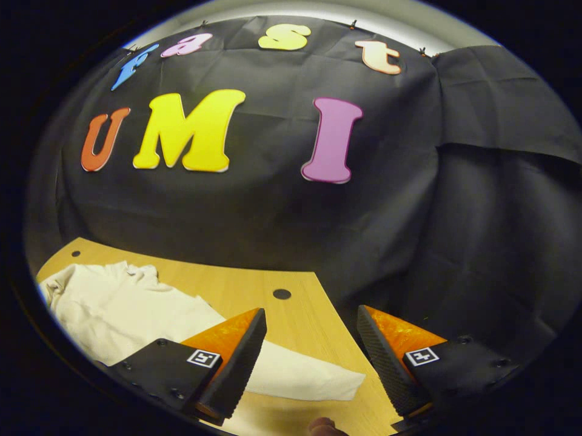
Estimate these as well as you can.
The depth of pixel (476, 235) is 15.9 inches.
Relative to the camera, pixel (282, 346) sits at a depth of 12.6 inches.
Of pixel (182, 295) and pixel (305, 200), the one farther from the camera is pixel (305, 200).
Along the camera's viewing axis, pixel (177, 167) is 21.3 inches out.
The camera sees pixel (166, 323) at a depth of 11.8 inches.
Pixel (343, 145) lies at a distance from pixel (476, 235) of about 22.5 inches.
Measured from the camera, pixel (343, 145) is 23.5 inches away.
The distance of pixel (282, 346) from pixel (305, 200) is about 19.0 inches.
